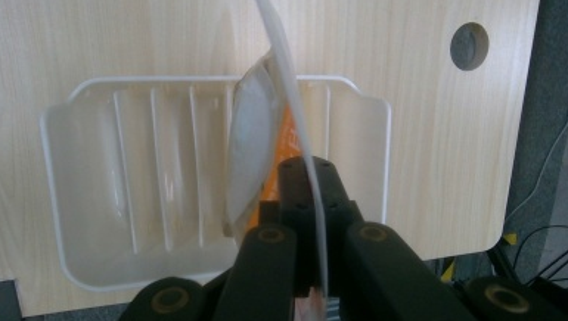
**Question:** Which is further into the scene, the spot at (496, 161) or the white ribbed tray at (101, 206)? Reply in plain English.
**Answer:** The more distant is the spot at (496, 161).

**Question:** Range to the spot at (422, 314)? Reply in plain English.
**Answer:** Its depth is about 5.1 centimeters.

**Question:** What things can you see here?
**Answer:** A pale wooden table, a white tray with ridges, a pale item and an orange item in the tray, a black gripper, a thin whitish strip and some cables.

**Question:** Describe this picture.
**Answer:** A black robot gripper is over a white ridged tray on a light wood-look table, with a pale item and an orange one between its ridges.

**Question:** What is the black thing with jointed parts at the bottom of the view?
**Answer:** A robot gripper

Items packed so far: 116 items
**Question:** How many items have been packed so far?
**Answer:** So far, 116 items have been packed.

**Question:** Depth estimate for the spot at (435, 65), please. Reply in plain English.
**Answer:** 35.2 centimeters from the camera.

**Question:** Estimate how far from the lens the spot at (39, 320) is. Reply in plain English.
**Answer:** Close to 34.0 centimeters.

